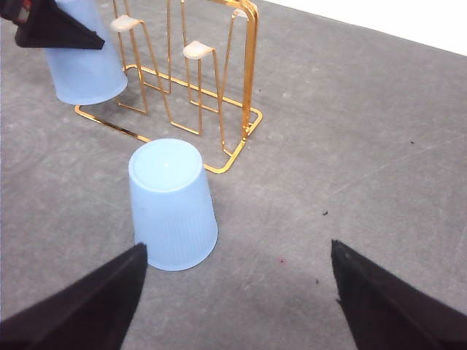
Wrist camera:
Question: Let's figure out how wide the light blue cup at [174, 220] is.
Answer: roughly 6.5 centimetres

